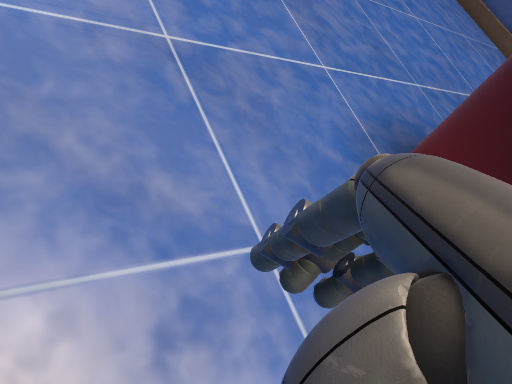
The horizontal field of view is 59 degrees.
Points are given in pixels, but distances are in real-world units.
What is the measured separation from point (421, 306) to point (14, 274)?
0.323 m

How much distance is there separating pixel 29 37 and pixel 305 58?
1.514 ft

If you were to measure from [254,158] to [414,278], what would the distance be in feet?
1.534

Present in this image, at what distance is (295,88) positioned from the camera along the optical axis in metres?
0.713

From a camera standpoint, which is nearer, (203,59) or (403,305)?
(403,305)

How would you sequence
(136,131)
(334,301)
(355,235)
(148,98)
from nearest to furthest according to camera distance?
(355,235) → (334,301) → (136,131) → (148,98)

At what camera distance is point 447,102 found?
1067 mm

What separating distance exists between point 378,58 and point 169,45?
0.555 m

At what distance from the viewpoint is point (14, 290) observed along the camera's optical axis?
323mm

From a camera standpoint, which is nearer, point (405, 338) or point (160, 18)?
point (405, 338)

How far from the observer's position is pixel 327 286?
0.236 m

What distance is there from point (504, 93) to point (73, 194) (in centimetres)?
53.1

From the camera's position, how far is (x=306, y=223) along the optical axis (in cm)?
18.0

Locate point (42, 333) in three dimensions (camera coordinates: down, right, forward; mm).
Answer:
(99, -149, 317)

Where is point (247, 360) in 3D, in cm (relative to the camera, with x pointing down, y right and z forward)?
(14.5, -0.7, 39.1)

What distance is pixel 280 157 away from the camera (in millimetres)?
586

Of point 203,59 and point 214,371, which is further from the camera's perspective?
point 203,59

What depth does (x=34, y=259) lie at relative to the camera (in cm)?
34.3

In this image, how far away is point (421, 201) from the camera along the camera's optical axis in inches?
4.08

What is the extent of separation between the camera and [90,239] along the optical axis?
0.377 metres

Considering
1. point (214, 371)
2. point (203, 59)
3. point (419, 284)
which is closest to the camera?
point (419, 284)

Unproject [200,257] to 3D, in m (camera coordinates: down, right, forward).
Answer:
(0.062, -0.052, 0.427)
